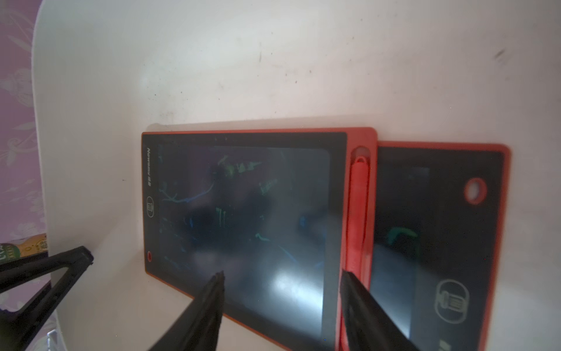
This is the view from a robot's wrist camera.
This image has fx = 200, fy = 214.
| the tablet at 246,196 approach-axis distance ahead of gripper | 6 centimeters. |
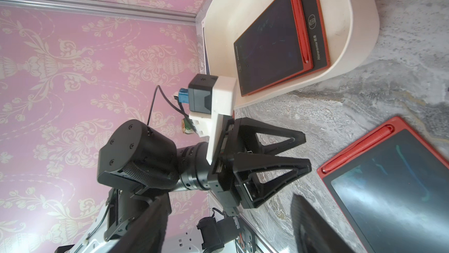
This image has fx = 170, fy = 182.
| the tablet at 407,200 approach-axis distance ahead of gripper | 7 centimeters. |
